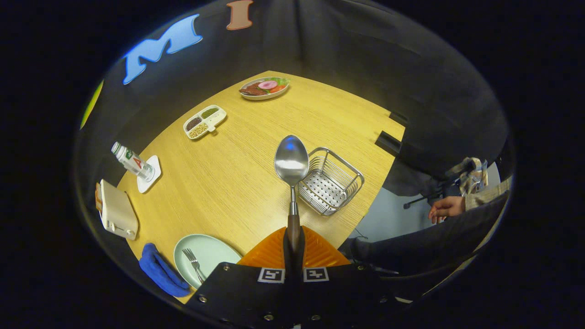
1. Say the depth of the wooden table at (237,160). Round it.
Approximately 36cm
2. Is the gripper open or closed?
Closed around something
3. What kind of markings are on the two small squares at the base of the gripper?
Black-and-white marker patterns
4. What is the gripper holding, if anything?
A spoon
5. Where along the depth axis is the fork at (194,263), counting from the camera? Round it.
Approximately 20cm
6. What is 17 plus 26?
43
